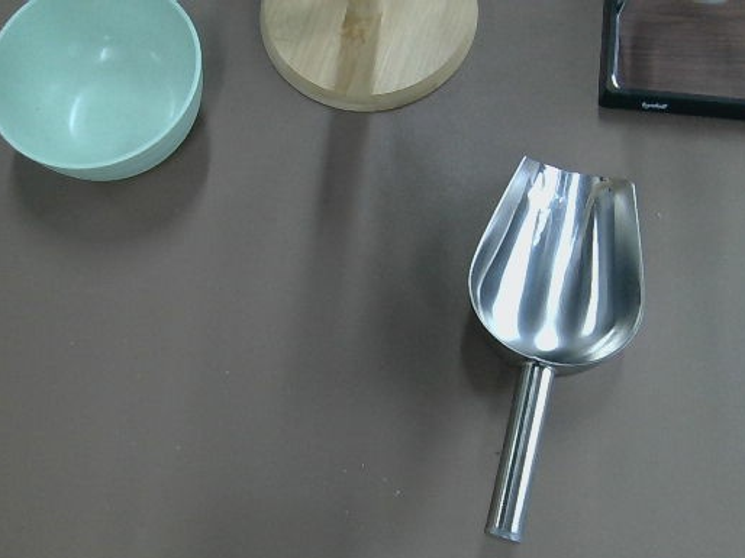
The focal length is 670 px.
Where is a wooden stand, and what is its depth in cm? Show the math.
Pixel: (354, 54)
Edges: (270, 55), (464, 55)
Apparent span = 464 - 270 = 194 px
Physical span ~ 13.2 cm
Depth = focal length * physical span / apparent span = 670 * 13.2 / 194 = 45.6 cm
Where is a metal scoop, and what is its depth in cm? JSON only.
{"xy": [557, 264], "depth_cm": 39.8}
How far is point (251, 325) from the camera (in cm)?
42.1
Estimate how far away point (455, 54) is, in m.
0.447
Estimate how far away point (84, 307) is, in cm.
42.9
